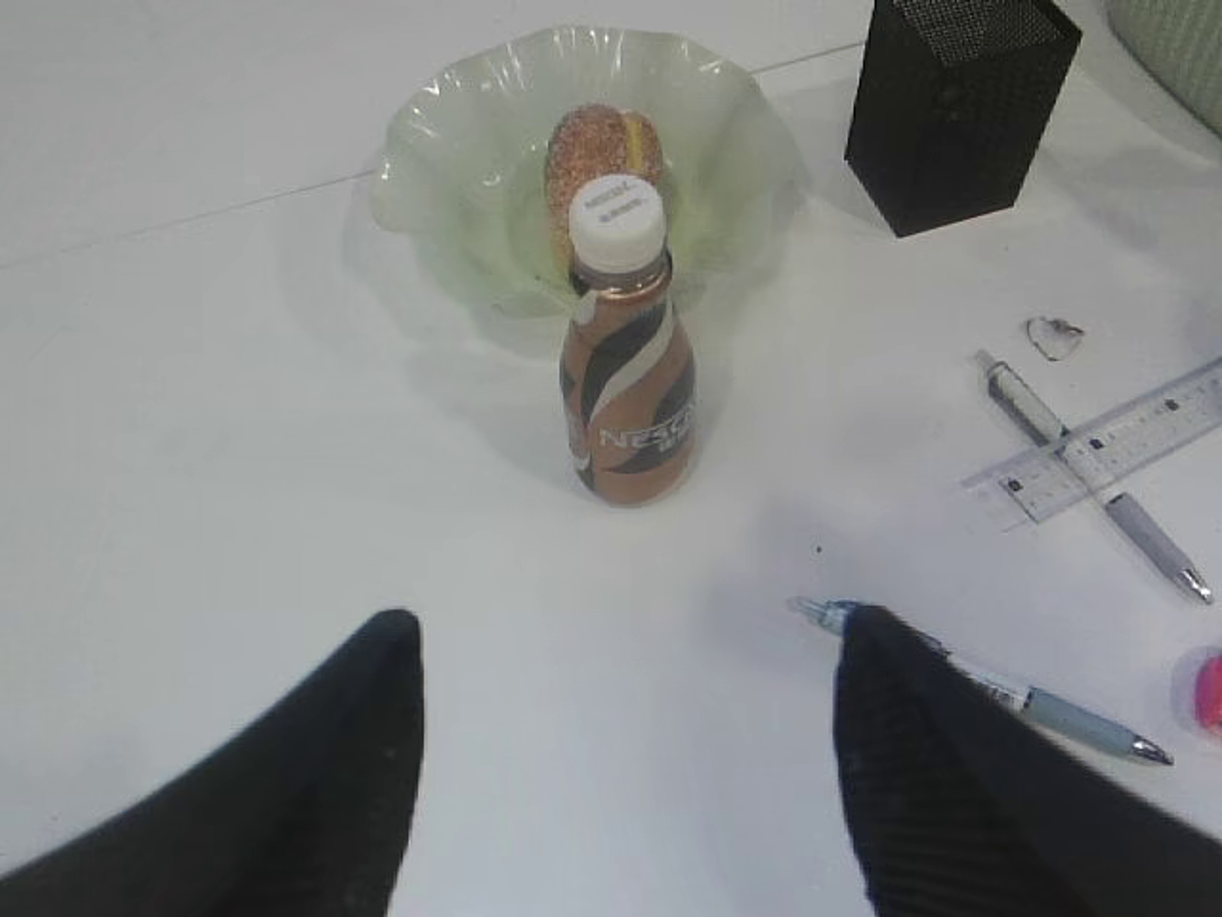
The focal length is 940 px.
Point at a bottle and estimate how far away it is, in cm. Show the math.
Position in the image: (625, 358)
Edge pixels: (566, 339), (686, 339)
Size in the image = 686 − 566 = 120 px
Actual size ≈ 4.7 cm
Distance from the camera = focal length × actual size ÷ size in the image = 940 × 4.7 ÷ 120 = 36.8 cm
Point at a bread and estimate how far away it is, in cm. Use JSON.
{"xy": [596, 142], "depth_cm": 47.5}
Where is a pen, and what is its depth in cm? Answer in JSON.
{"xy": [1037, 705], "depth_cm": 36.9}
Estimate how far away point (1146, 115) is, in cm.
55.8
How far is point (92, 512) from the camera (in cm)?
44.8
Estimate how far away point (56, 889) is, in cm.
6.4
